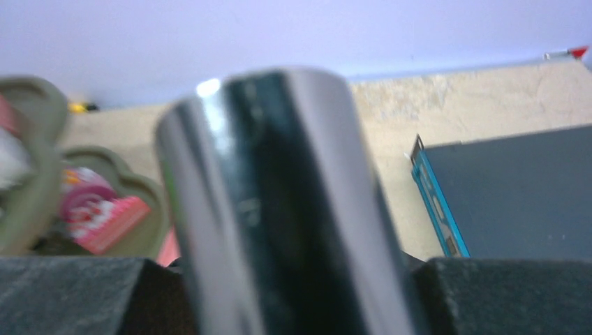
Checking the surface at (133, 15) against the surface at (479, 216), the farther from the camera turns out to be the surface at (133, 15).
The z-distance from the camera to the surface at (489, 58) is 472 mm.
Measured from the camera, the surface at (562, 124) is 374 mm away.
